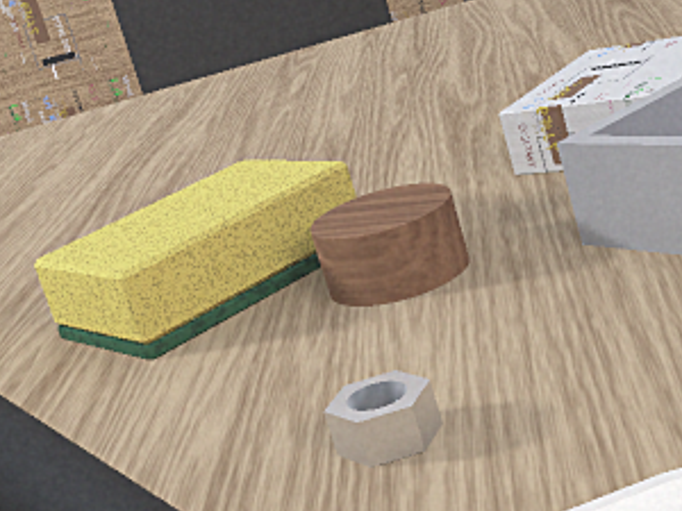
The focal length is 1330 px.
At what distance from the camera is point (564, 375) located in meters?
0.373

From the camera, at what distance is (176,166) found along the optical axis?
0.774 meters

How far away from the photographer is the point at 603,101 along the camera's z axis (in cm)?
52.5

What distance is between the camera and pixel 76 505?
246mm

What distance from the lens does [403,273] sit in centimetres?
45.9

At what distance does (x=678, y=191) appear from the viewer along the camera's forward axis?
42.1 cm

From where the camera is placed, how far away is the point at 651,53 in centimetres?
57.4

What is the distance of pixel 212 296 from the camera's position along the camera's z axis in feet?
1.602
